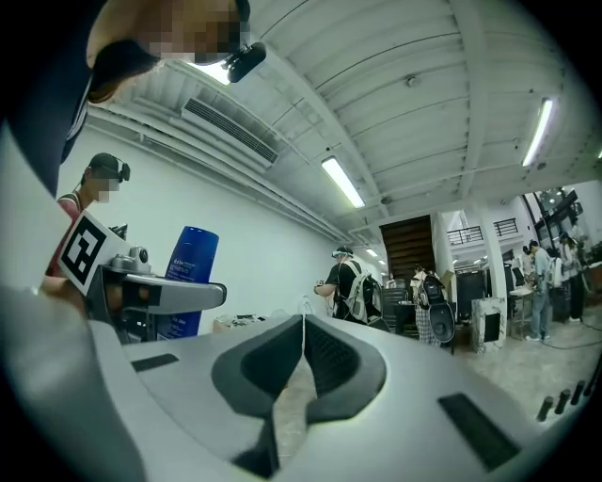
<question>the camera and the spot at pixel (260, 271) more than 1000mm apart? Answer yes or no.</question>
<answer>Yes.</answer>
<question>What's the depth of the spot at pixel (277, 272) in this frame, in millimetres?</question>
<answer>2538mm.</answer>
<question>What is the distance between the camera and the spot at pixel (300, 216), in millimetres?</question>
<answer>3135mm.</answer>
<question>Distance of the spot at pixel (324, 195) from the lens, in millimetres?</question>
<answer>2755mm.</answer>
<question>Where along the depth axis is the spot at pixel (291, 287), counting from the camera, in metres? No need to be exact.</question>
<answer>2.72m.</answer>
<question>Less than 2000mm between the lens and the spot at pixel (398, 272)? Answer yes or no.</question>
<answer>No.</answer>
